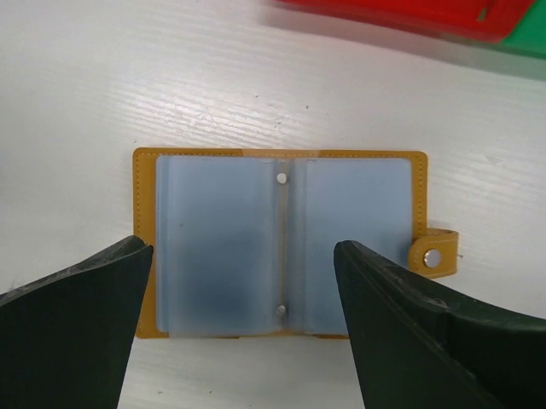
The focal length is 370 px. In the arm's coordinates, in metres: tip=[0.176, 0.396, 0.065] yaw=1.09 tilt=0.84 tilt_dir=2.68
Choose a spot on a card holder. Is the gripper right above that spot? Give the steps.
Card holder: at (246, 213)
Spot straight below the gripper: (243, 233)
Offset right in the picture ≈ 0.001 m
Offset up in the picture ≈ 0.011 m
Picture right, in the arm's axes = (cos(yaw), sin(yaw)) = (cos(1.09), sin(1.09)) = (0.462, 0.887)
Picture up, in the arm's axes = (-sin(yaw), cos(yaw)) = (-0.887, 0.462)
Move = offset right × picture right + offset up × picture up = 0.001 × (0.462, 0.887) + 0.011 × (-0.887, 0.462) = (-0.009, 0.006) m
Goal = tip + move = (0.176, 0.396) + (-0.009, 0.006) = (0.167, 0.402) m
Length of the move = √((-0.009)² + 0.006²) = 0.011 m
Lined up (within 0.02 m)? 0.011 < 0.02, so yes
